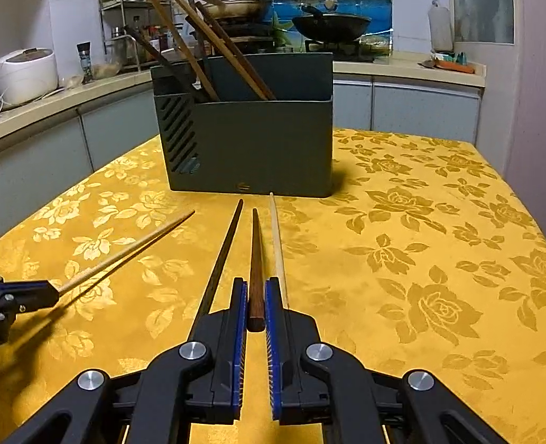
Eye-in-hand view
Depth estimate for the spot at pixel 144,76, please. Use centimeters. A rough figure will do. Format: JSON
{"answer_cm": 104}
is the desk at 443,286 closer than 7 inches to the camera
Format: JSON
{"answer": false}
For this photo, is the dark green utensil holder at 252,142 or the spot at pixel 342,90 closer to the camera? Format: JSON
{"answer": "dark green utensil holder at 252,142"}
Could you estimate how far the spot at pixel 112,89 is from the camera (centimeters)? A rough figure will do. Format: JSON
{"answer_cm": 91}
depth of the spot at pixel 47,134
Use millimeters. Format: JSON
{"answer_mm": 707}
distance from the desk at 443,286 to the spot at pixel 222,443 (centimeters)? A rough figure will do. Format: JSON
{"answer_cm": 20}
